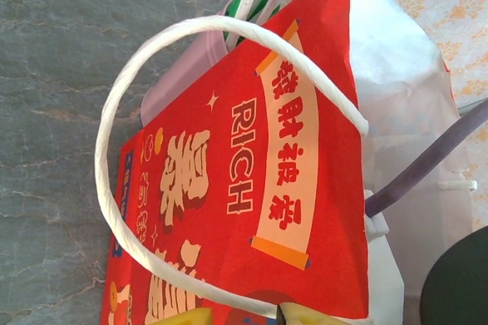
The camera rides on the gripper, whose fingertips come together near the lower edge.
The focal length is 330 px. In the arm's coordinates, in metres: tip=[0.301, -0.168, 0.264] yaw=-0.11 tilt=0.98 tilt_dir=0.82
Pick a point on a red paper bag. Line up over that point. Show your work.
Red paper bag: pixel (240, 187)
Spot straight below the gripper: (55, 304)
Gap right in the picture ≈ 0.039 m
Gap up in the picture ≈ 0.061 m
Picture right, in the arm's axes = (cos(yaw), sin(yaw)) = (cos(-0.11), sin(-0.11)) = (0.994, -0.110)
Picture up, in the arm's axes = (-sin(yaw), cos(yaw)) = (0.110, 0.994)
Move = gap right · picture right + gap up · picture up = 0.039 · (0.994, -0.110) + 0.061 · (0.110, 0.994) = (0.045, 0.056) m
Goal = tip + move = (0.301, -0.168) + (0.045, 0.056) = (0.346, -0.112) m
Length of the move = √(0.045² + 0.056²) = 0.072 m
Lined up to begin with (within 0.02 m)? 0.072 ≥ 0.02, so no
